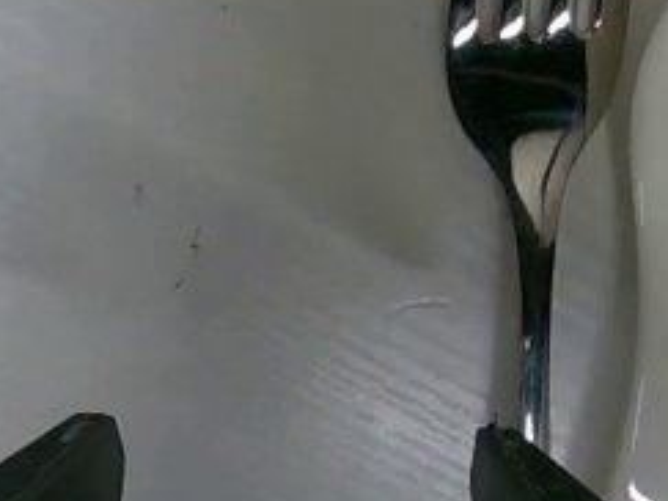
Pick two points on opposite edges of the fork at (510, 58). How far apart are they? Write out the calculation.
Real span ≈ 2.6 cm
Opposite edges: (450, 48), (618, 77)
Span in pixels = √((618 - 450)² + (77 - 48)²) = 170 px
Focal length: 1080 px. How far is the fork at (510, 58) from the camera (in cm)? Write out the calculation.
Depth = focal length · real span / span in pixels = 1080 · 2.6 / 170 = 16.5 cm
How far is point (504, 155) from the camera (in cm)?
16.2
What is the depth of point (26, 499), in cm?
11.0
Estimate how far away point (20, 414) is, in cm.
17.5
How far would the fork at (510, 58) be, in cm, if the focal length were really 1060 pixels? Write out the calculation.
Depth = focal length · real span / span in pixels = 1060 · 2.6 / 170 = 16.2 cm
